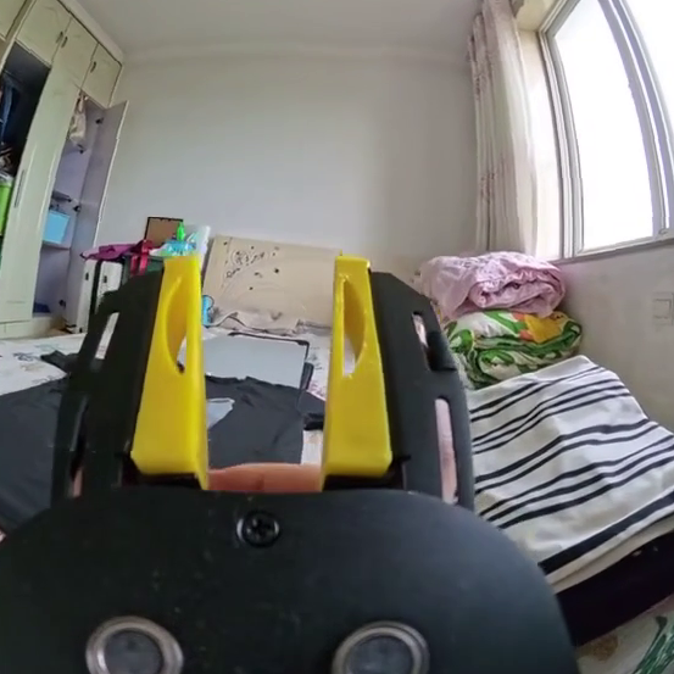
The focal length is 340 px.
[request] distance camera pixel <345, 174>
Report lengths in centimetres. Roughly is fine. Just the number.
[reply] 319
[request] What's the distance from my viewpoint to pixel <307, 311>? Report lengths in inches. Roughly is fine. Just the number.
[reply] 130
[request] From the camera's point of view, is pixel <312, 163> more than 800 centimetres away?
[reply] No
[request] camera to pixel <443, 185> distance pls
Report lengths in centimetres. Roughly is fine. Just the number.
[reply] 319
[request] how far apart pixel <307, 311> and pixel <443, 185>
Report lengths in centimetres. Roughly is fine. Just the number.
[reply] 184
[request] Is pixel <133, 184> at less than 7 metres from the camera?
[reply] Yes
